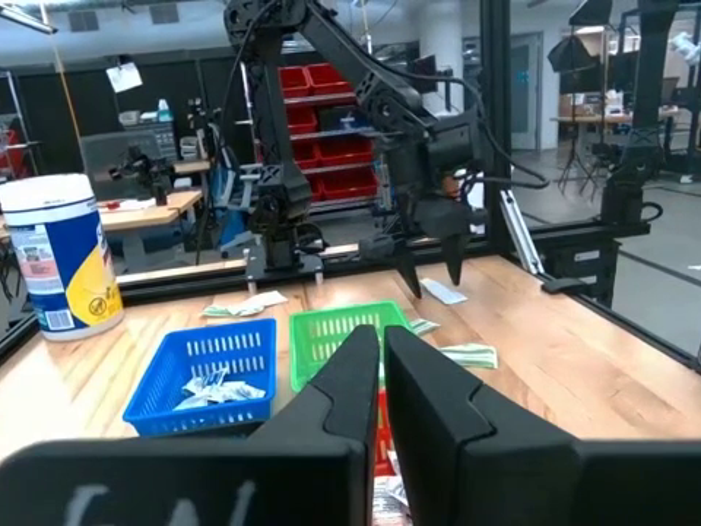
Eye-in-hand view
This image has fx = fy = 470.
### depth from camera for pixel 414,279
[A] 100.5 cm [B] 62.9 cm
[B]

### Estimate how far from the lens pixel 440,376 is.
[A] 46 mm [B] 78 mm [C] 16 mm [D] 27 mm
[B]

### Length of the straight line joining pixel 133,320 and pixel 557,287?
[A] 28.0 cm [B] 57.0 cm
[B]

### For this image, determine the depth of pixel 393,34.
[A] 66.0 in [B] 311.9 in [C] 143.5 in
[C]

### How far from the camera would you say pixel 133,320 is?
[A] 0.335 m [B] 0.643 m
[B]

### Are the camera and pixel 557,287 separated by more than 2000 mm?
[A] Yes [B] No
[B]

